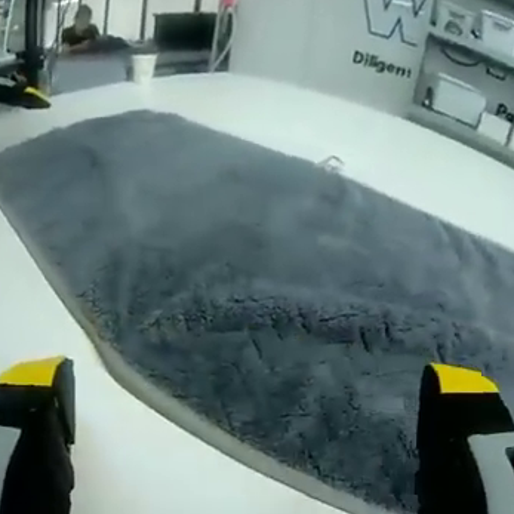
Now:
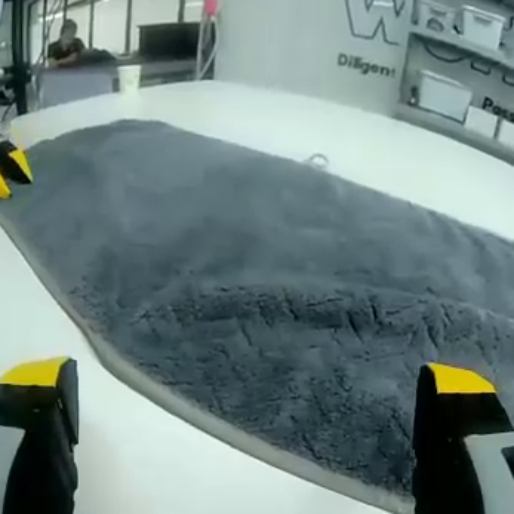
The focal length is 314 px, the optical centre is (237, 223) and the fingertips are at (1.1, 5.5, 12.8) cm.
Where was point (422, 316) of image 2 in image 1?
[433, 334]
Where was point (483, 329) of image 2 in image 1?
[491, 349]
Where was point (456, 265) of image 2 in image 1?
[468, 281]
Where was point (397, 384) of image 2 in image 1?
[404, 403]
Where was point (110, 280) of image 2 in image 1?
[120, 285]
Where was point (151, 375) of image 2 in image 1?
[160, 387]
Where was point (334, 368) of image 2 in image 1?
[344, 385]
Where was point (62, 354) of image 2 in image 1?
[60, 354]
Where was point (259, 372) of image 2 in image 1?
[270, 387]
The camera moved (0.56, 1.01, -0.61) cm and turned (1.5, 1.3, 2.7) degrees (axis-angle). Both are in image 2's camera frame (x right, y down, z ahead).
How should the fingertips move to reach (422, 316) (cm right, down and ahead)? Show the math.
In image 1: (433, 334)
Lens distortion: too large to triangulate
Estimated depth ≈ 16.9 cm
Right of the camera ≈ 11.8 cm
Down from the camera ≈ 5.9 cm
Offset = (right, down, depth) − fingertips = (11.8, 5.9, 16.9) − (1.1, 5.5, 12.8) = (10.7, 0.4, 4.1) cm
Would closing now pinch that exact spot? no
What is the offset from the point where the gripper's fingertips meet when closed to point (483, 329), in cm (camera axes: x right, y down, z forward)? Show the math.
In image 1: (491, 349)
Lens distortion: too large to triangulate
Estimated depth ≈ 15.9 cm
Right of the camera ≈ 17.1 cm
Down from the camera ≈ 7.4 cm
Offset = (right, down, depth) − fingertips = (17.1, 7.4, 15.9) − (1.1, 5.5, 12.8) = (16.0, 1.9, 3.1) cm
Would closing now pinch that exact spot? no
